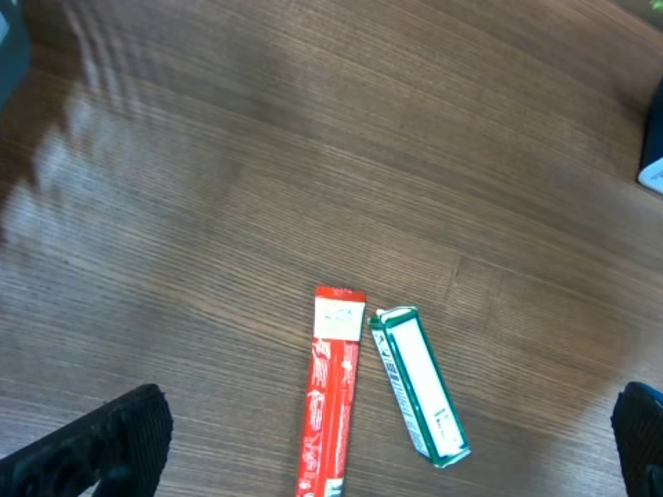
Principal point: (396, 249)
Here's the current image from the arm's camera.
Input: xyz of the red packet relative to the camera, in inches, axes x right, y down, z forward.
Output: [-1.4, 1.3, 11.4]
